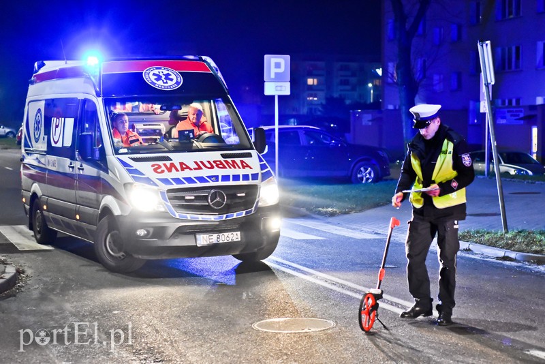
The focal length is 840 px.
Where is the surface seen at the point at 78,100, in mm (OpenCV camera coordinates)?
(-2490, -1042, 10812)

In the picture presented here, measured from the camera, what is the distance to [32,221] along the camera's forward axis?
12.6 meters

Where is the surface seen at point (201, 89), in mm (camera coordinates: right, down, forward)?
(-891, -1156, 10578)

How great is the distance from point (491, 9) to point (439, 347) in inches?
1753

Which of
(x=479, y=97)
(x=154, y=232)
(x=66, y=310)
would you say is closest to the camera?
(x=66, y=310)

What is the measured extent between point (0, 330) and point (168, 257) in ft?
8.44

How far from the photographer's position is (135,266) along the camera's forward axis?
9.70 metres

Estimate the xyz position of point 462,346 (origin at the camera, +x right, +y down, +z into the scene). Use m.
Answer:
(1.43, 1.23, 6.33)

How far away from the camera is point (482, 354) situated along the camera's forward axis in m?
6.11

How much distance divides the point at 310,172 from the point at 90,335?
16.4 m

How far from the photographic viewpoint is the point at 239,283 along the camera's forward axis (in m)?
9.09

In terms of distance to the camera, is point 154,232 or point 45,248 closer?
point 154,232

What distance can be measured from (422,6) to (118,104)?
80.3ft

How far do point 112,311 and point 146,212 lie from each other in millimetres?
1754

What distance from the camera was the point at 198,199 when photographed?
30.8 feet

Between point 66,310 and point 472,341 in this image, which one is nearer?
point 472,341

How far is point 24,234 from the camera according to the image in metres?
13.3

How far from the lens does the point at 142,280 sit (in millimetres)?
9328

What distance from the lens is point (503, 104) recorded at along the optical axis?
47.6 metres

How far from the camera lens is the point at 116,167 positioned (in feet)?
31.5

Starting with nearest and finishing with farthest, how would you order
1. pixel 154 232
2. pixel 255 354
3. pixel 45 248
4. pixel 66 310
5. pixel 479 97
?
1. pixel 255 354
2. pixel 66 310
3. pixel 154 232
4. pixel 45 248
5. pixel 479 97

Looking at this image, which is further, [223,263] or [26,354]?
[223,263]

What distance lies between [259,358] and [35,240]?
24.2 feet
